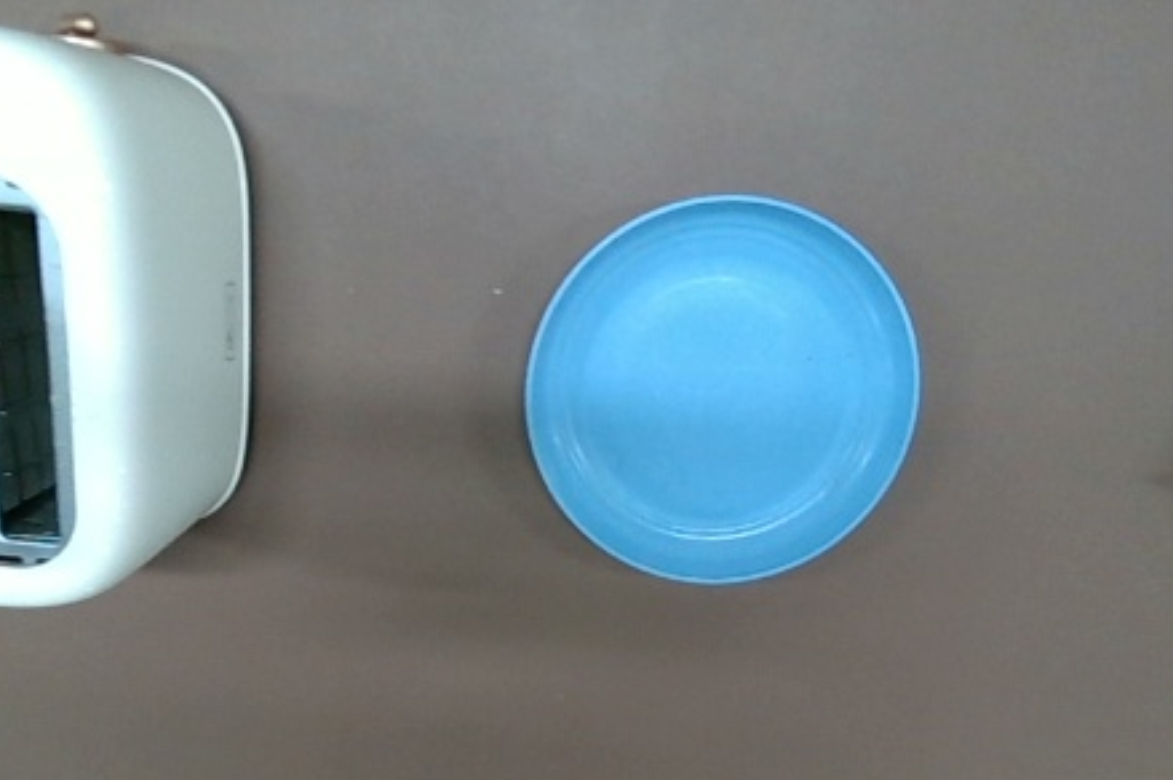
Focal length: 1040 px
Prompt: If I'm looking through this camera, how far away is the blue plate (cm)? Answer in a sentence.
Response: The blue plate sits about 53.7 centimetres away.

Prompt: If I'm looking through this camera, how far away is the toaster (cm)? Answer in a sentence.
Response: The toaster sits about 37.0 centimetres away.

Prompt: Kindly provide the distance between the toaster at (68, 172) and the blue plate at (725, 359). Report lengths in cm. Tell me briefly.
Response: 31.7 centimetres or so.

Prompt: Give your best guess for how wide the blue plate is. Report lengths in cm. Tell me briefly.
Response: 19.8 centimetres

